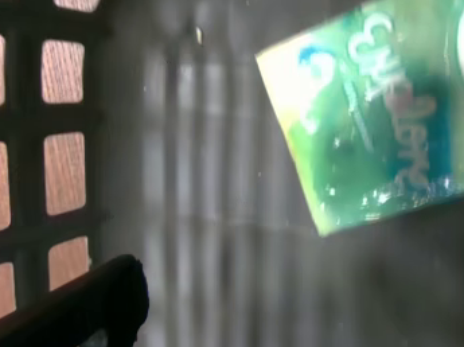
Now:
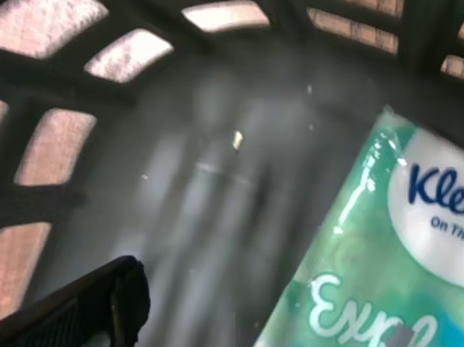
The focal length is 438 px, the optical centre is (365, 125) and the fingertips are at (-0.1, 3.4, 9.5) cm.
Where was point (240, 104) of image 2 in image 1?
[192, 6]
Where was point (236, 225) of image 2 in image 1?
[221, 104]
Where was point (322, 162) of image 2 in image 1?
[264, 28]
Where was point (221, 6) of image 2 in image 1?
out of view
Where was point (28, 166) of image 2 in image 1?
[45, 88]
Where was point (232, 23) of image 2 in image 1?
out of view
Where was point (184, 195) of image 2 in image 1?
[177, 94]
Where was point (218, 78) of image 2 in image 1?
out of view
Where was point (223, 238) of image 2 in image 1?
[215, 120]
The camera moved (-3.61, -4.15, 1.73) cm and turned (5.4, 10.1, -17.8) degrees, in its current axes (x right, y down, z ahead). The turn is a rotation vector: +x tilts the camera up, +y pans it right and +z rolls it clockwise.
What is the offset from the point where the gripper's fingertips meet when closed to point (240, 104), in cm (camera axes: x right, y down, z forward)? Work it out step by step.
Match in image 1: (192, 6)
Lens distortion: small
With the camera's turn undone = (192, 6) rotated by (-5.4, -10.1, 17.8) degrees = (145, -20)
Shift in y = -20 - 104 = -124 px
Pixels from centre = -20 - 125 = -145 px
Depth = (focal length * move down - pixels from centre * move ahead) / shift = (438 * (-4.15) - (-145) * 1.73) / (-124) = (-1817.7 - (-250.85)) / (-124) = -1566.85 / (-124) = 12.6 cm
Right of the camera = (x - centre x) * depth / focal length = (240 - 365) * 12.6 / 438 = -3.6 cm
Down from the camera = (y - centre y) * depth / focal length = (104 - 125) * 12.6 / 438 = -0.6 cm
From the fingertips = (right, down, depth) - fingertips = (-3.6, -0.6, 12.6) - (-0.1, 3.4, 9.5) = (-3.5, -4.0, 3.1) cm
Is that point where the fingertips would close? no
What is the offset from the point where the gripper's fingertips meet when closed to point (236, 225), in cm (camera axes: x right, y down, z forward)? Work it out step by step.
Match in image 1: (221, 104)
Lens distortion: small
With the camera's turn undone = (221, 104) rotated by (-5.4, -10.1, 17.8) degrees = (140, 86)
Shift in y = 86 - 225 = -139 px
Pixels from centre = 86 - 125 = -39 px
Depth = (focal length * move down - pixels from centre * move ahead) / shift = (438 * (-4.15) - (-39) * 1.73) / (-139) = (-1817.7 - (-67.47)) / (-139) = -1750.23 / (-139) = 12.6 cm
Right of the camera = (x - centre x) * depth / focal length = (236 - 365) * 12.6 / 438 = -3.7 cm
Down from the camera = (y - centre y) * depth / focal length = (225 - 125) * 12.6 / 438 = 2.9 cm
From the fingertips = (right, down, depth) - fingertips = (-3.7, 2.9, 12.6) - (-0.1, 3.4, 9.5) = (-3.6, -0.5, 3.1) cm
Is that point where the fingertips would close? no
